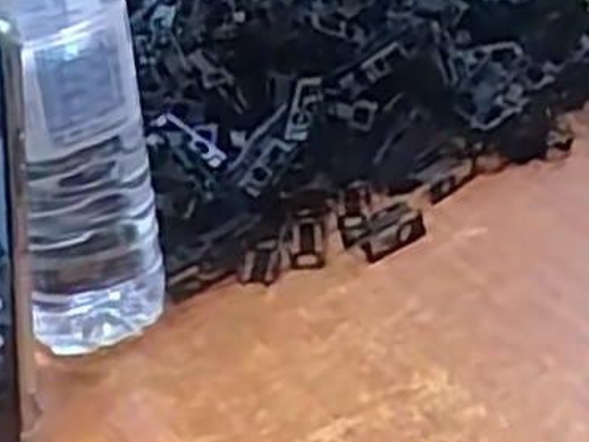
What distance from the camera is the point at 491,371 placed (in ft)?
1.500

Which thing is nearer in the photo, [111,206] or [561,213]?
[111,206]

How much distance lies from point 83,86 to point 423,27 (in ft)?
0.823

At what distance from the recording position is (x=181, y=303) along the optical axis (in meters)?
0.505

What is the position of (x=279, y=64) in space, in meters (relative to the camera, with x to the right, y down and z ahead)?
(-0.008, -0.080, 0.565)

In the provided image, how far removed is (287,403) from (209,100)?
0.176 metres

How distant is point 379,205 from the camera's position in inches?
21.81

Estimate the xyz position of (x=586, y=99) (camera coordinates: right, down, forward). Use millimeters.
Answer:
(159, -66, 609)

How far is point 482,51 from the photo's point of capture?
61.0 cm

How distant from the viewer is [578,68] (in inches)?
24.51

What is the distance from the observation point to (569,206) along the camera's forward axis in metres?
0.555

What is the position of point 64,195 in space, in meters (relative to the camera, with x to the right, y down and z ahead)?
(-0.091, -0.010, 0.438)

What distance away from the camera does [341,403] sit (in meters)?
0.445

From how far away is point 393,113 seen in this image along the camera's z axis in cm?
57.4

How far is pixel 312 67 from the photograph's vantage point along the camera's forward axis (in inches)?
22.25

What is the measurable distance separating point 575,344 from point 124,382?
0.187m

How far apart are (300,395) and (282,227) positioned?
0.107m

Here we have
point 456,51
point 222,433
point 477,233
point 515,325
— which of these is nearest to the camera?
point 222,433

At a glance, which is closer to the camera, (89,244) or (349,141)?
(89,244)

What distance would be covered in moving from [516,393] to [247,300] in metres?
0.126

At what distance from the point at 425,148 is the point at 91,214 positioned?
197 mm

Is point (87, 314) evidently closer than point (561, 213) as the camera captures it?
Yes

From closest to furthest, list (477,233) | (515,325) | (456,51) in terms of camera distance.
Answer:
(515,325)
(477,233)
(456,51)
